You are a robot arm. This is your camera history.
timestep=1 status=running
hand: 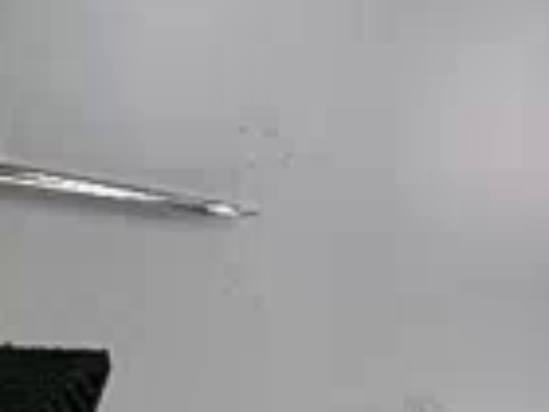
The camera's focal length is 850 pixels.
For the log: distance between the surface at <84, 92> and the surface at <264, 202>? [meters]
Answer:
About 0.088 m.
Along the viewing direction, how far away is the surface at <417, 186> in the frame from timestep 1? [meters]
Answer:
About 0.404 m.
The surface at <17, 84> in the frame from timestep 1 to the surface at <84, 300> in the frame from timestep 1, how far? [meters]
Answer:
About 0.065 m.
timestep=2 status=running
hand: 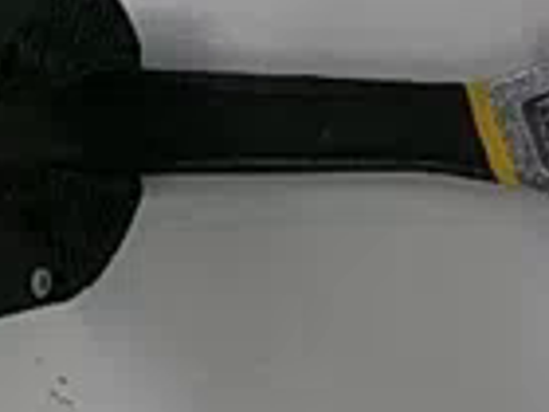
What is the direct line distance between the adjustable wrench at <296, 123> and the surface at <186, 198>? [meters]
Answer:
About 0.035 m.
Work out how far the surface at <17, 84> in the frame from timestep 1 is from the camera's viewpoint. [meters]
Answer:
About 0.236 m.
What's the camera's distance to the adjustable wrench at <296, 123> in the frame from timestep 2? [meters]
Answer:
About 0.168 m.
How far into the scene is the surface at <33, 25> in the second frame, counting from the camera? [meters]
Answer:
About 0.153 m.
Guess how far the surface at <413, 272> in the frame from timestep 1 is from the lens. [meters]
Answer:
About 0.408 m.
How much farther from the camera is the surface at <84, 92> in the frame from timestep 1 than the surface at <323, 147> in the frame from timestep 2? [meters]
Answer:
0.084 m.
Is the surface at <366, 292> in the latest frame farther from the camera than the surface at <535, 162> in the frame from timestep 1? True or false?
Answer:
False.
